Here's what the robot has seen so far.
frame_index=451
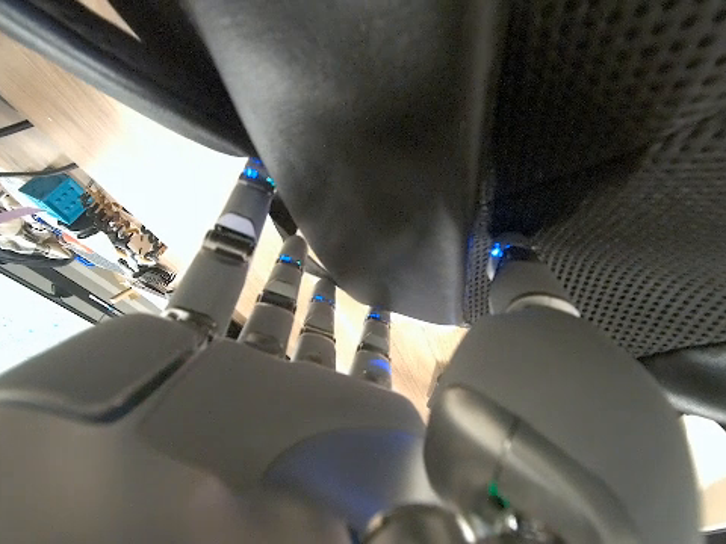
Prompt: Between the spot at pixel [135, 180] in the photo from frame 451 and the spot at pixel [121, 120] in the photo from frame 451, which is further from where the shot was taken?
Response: The spot at pixel [135, 180] in the photo from frame 451

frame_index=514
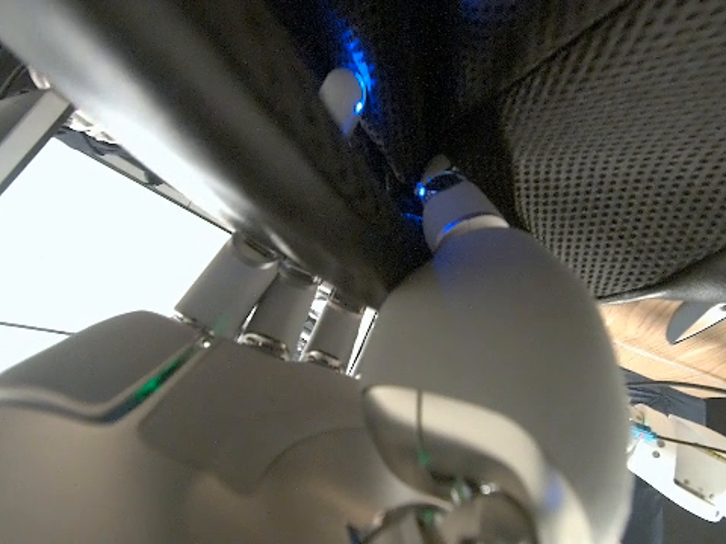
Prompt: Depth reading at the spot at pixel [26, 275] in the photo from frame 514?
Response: 1558 millimetres

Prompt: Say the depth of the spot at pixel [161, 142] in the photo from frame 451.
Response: 273 millimetres

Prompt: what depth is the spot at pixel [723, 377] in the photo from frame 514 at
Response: 484 millimetres

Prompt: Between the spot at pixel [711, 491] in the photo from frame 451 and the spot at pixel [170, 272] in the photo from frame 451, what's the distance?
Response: 914 millimetres

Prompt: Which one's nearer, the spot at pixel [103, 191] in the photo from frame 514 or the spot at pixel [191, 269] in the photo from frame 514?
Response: The spot at pixel [103, 191] in the photo from frame 514

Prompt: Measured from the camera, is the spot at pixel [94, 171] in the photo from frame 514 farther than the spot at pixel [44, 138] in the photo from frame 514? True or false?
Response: True

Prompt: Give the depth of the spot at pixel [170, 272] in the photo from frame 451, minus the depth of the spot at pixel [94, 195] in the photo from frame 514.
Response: -860 millimetres

